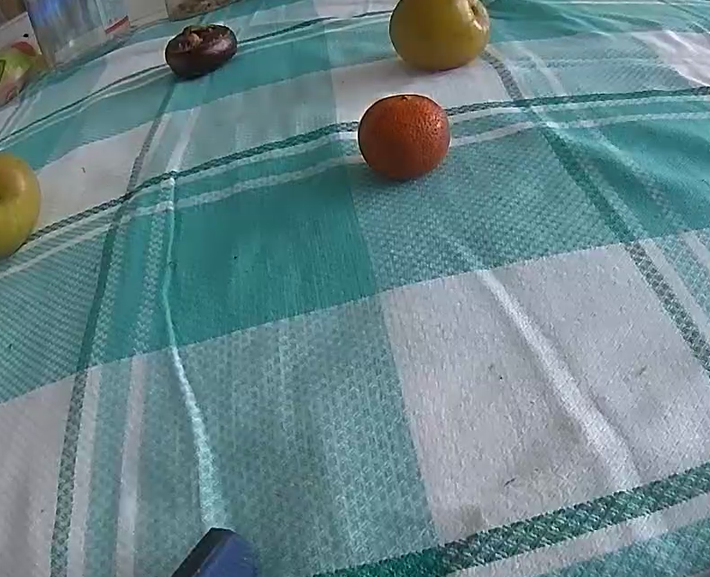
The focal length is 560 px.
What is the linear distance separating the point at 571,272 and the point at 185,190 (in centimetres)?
15.4

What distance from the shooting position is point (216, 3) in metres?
0.449

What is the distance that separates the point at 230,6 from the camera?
44.6cm

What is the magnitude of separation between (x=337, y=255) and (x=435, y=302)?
0.127 feet

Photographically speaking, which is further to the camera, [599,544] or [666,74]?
[666,74]

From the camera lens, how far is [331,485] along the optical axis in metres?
0.118

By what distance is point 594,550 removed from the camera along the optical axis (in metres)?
0.095

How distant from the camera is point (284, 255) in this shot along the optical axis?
180mm

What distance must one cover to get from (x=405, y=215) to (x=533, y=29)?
0.184 metres

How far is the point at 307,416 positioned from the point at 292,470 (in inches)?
0.58

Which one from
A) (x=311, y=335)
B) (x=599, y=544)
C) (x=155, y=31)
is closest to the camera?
(x=599, y=544)

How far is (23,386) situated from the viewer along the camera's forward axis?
0.538 ft

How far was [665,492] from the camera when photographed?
10.0cm

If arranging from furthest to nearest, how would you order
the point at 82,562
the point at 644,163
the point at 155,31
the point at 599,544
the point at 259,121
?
1. the point at 155,31
2. the point at 259,121
3. the point at 644,163
4. the point at 82,562
5. the point at 599,544

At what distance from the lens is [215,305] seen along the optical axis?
0.169 meters

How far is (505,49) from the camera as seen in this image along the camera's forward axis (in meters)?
0.268

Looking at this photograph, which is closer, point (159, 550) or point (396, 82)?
point (159, 550)

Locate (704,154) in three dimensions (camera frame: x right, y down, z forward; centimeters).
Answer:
(13.3, -5.8, 18.3)

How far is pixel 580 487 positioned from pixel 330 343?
74mm

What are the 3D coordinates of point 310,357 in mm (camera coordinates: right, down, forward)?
(-12, 18, 146)

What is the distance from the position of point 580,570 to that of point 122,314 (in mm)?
155

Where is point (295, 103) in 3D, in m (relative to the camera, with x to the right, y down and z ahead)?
(-0.031, -0.089, 0.258)

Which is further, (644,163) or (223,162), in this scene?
(223,162)
